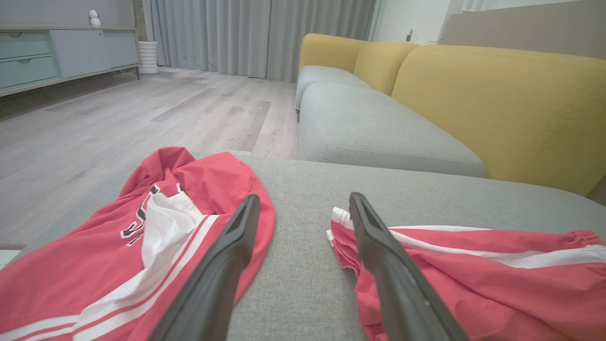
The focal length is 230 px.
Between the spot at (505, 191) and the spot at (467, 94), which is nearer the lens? spot at (505, 191)
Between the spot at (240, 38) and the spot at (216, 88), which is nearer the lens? spot at (216, 88)
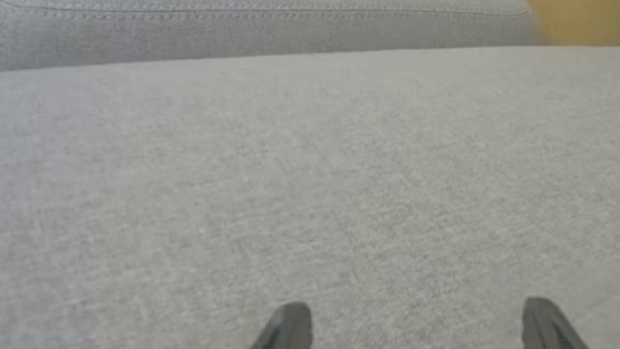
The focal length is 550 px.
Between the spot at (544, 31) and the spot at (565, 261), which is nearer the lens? spot at (565, 261)
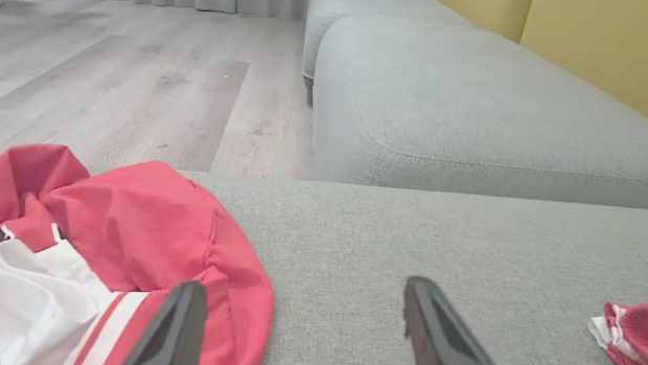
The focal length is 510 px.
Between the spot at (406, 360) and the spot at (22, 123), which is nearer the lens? spot at (406, 360)
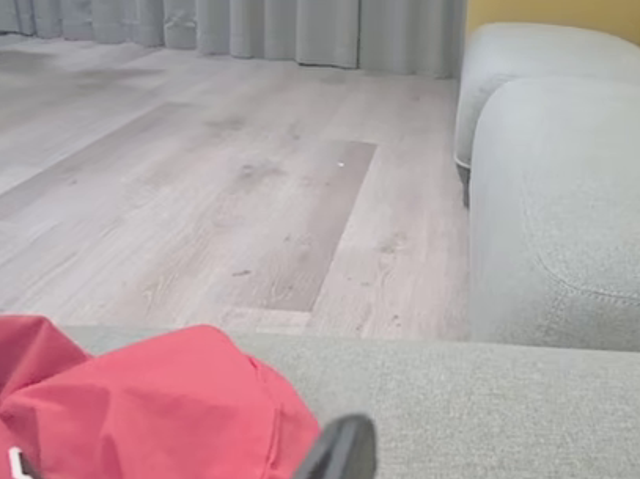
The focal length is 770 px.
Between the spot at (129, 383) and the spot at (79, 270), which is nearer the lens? spot at (129, 383)
